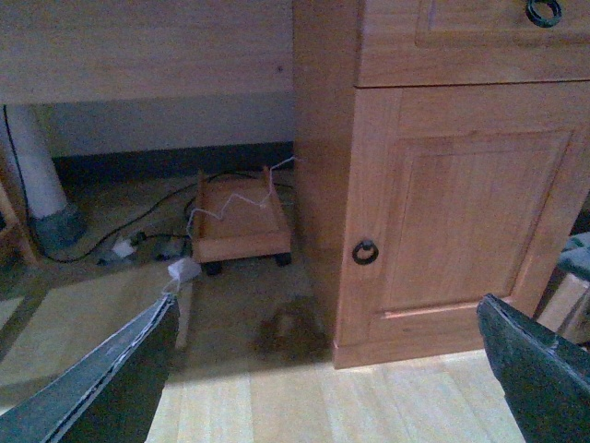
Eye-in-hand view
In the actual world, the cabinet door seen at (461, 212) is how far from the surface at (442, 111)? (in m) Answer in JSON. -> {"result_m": 0.172}
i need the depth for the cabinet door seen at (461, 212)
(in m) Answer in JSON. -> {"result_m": 0.559}
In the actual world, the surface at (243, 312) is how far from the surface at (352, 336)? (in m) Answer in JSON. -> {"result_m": 0.306}
